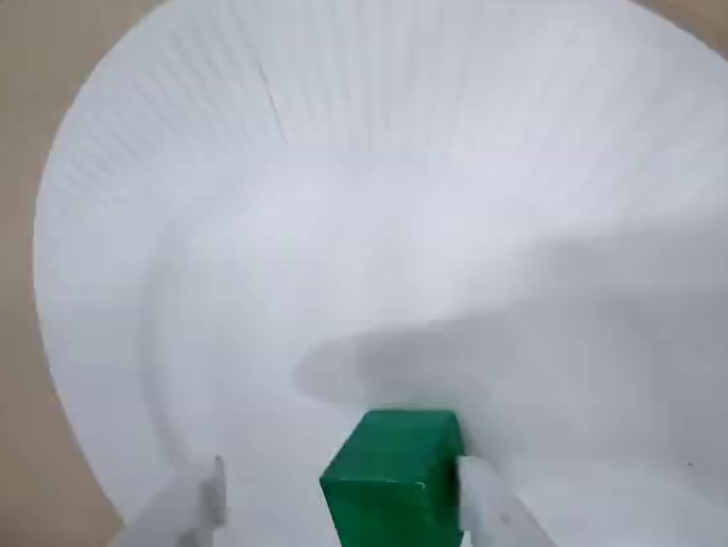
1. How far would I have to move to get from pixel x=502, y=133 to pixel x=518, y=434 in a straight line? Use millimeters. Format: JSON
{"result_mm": 80}
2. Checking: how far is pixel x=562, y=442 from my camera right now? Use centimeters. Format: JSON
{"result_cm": 12.2}
